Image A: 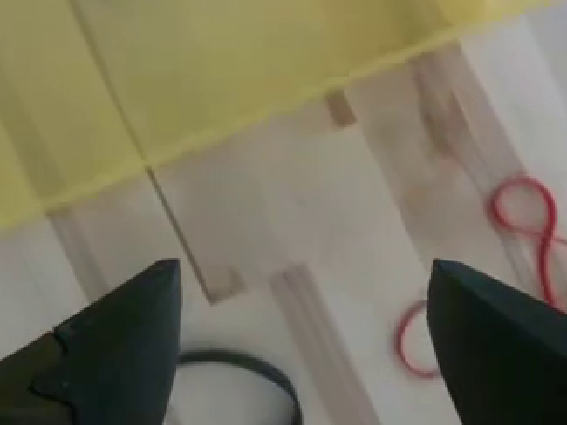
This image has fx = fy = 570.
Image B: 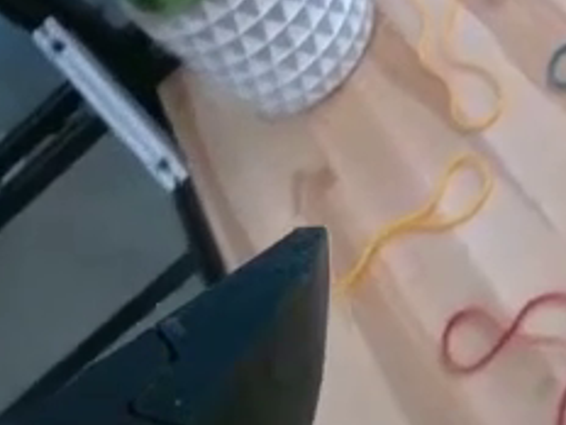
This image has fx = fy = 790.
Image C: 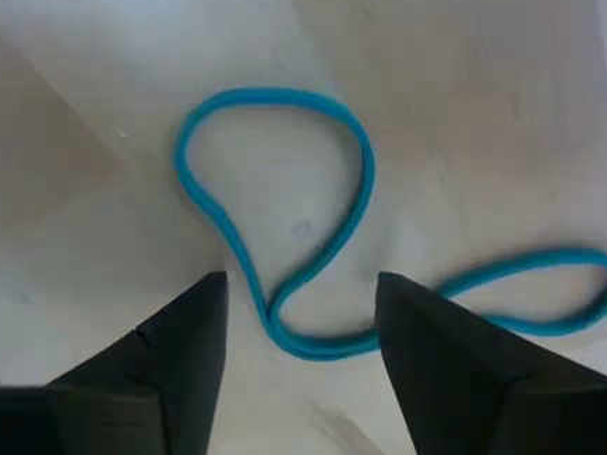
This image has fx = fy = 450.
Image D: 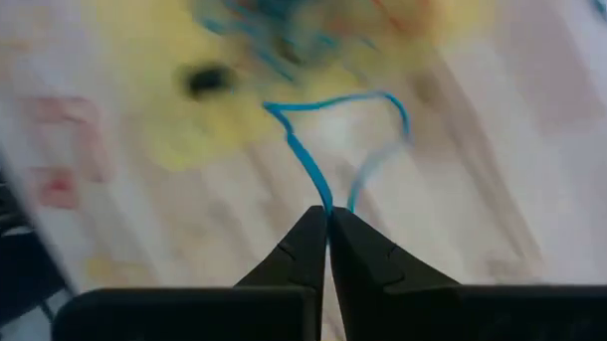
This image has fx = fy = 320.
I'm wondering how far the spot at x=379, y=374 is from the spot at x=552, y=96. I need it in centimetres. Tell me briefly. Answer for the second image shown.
~18.5 cm
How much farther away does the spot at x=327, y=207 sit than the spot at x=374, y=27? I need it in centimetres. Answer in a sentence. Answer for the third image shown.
The gap is 2.1 cm.
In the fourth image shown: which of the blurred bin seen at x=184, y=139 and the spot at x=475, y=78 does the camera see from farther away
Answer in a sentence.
The blurred bin seen at x=184, y=139 sits farther back.
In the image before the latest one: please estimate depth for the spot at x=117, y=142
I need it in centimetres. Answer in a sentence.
It's about 8.6 cm away.
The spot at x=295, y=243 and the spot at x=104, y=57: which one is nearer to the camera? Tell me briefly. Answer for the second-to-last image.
Should be the spot at x=104, y=57.
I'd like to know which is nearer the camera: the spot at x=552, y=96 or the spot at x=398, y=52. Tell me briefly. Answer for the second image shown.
Should be the spot at x=552, y=96.
